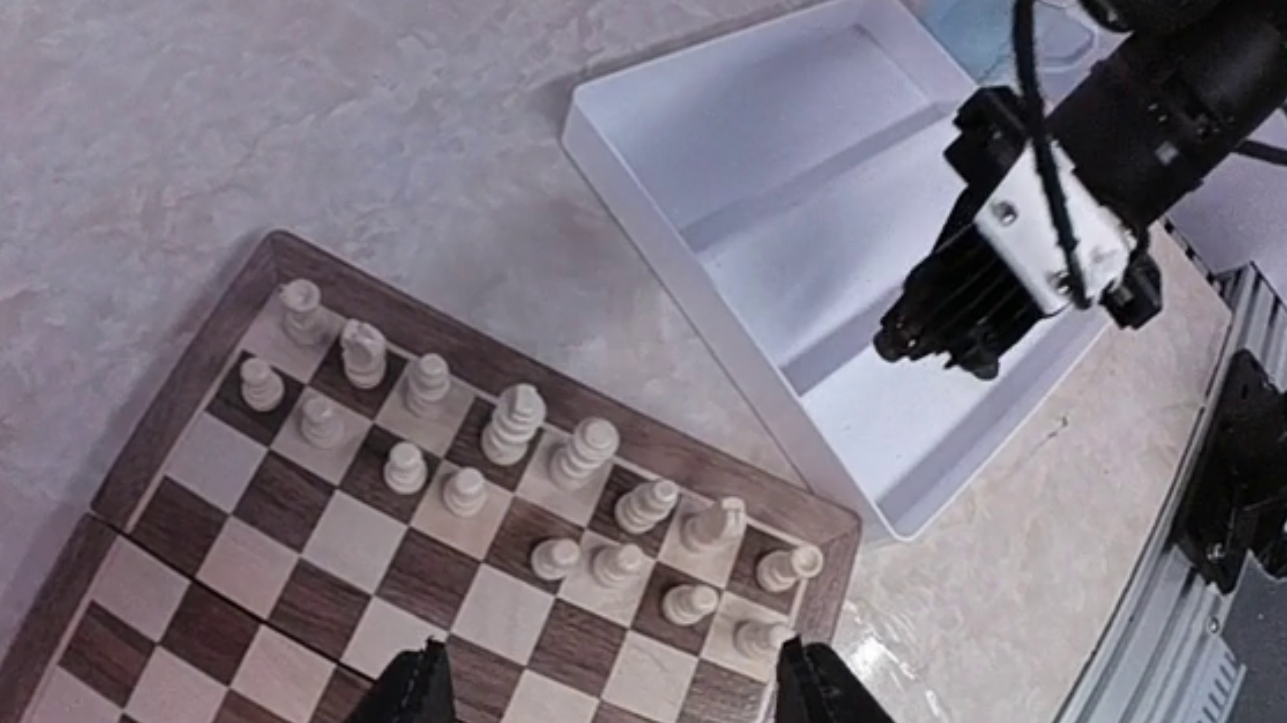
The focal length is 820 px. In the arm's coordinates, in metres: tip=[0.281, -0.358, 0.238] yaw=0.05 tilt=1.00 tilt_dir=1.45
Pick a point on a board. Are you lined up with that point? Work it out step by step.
Board: at (289, 574)
Spot straight below the gripper: (462, 696)
Offset right in the picture ≈ -0.067 m
Offset up in the picture ≈ 0.040 m
Picture right, in the arm's axes = (cos(yaw), sin(yaw)) = (cos(0.05), sin(0.05)) = (0.999, 0.050)
Picture up, in the arm's axes = (-sin(yaw), cos(yaw)) = (-0.050, 0.999)
Move = offset right * picture right + offset up * picture up = -0.067 * (0.999, 0.050) + 0.040 * (-0.050, 0.999) = (-0.069, 0.037) m
Target = tip + move = (0.281, -0.358) + (-0.069, 0.037) = (0.212, -0.321) m
Distance to move = sqrt((-0.069)^2 + 0.037^2) = 0.078 m
Lined up (within 0.02 m)? 0.078 >= 0.02, so no
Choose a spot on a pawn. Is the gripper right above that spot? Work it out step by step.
Pawn: at (465, 493)
Spot straight below the gripper: (462, 696)
Offset right in the picture ≈ -0.004 m
Offset up in the picture ≈ 0.070 m
Picture right, in the arm's axes = (cos(yaw), sin(yaw)) = (cos(0.05), sin(0.05)) = (0.999, 0.050)
Picture up, in the arm's axes = (-sin(yaw), cos(yaw)) = (-0.050, 0.999)
Move = offset right * picture right + offset up * picture up = -0.004 * (0.999, 0.050) + 0.070 * (-0.050, 0.999) = (-0.007, 0.070) m
Target = tip + move = (0.281, -0.358) + (-0.007, 0.070) = (0.274, -0.288) m
Distance to move = sqrt((-0.007)^2 + 0.070^2) = 0.070 m
Lined up (within 0.02 m)? 0.070 >= 0.02, so no
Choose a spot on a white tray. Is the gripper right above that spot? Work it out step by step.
White tray: at (768, 162)
Spot straight below the gripper: (462, 696)
Offset right in the picture ≈ 0.154 m
Offset up in the picture ≈ 0.276 m
Picture right, in the arm's axes = (cos(yaw), sin(yaw)) = (cos(0.05), sin(0.05)) = (0.999, 0.050)
Picture up, in the arm's axes = (-sin(yaw), cos(yaw)) = (-0.050, 0.999)
Move = offset right * picture right + offset up * picture up = 0.154 * (0.999, 0.050) + 0.276 * (-0.050, 0.999) = (0.140, 0.283) m
Target = tip + move = (0.281, -0.358) + (0.140, 0.283) = (0.421, -0.075) m
Distance to move = sqrt(0.140^2 + 0.283^2) = 0.316 m
Lined up (within 0.02 m)? 0.316 >= 0.02, so no
